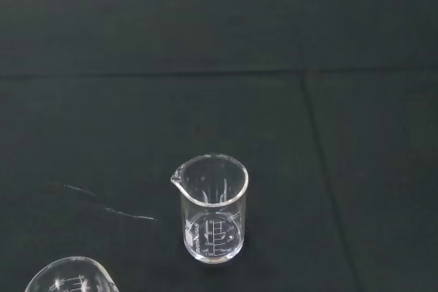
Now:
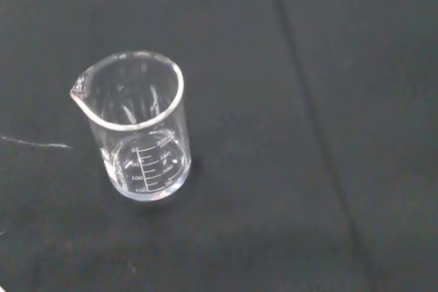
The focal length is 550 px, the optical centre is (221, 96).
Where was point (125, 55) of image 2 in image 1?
[210, 155]
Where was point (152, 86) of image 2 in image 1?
[225, 179]
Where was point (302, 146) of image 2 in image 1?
[328, 233]
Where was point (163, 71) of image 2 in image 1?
[235, 170]
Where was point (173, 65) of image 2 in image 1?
[242, 167]
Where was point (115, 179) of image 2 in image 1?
[191, 244]
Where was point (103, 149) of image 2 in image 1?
[187, 220]
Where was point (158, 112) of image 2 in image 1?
[226, 198]
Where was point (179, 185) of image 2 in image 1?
[235, 254]
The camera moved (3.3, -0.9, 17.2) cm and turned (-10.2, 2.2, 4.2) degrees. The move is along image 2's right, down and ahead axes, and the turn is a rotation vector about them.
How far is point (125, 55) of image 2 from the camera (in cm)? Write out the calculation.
Same point in image 1: (210, 155)
Lens distortion: small
Corrected for the turn = (210, 155) rotated by (10.2, -2.2, -4.2) degrees = (190, 58)
Disparity in x = 190 − 125 = 65 px
Pixels from centre = 190 − 221 = -31 px
Depth = (focal length × move right − pixels from centre × move ahead) ÷ disparity = (550 × 3.3 − (-31) × 17.2) ÷ 65 = (1815 − (-533.2)) ÷ 65 = 2348.2 ÷ 65 = 36.1 cm
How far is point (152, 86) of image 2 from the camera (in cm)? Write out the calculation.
Same point in image 1: (225, 179)
Lens distortion: small
Corrected for the turn = (225, 179) rotated by (10.2, -2.2, -4.2) degrees = (206, 81)
Disparity in x = 206 − 152 = 54 px
Pixels from centre = 206 − 221 = -15 px
Depth = (focal length × move right − pixels from centre × move ahead) ÷ disparity = (550 × 3.3 − (-15) × 17.2) ÷ 54 = (1815 − (-258)) ÷ 54 = 2073 ÷ 54 = 38.4 cm
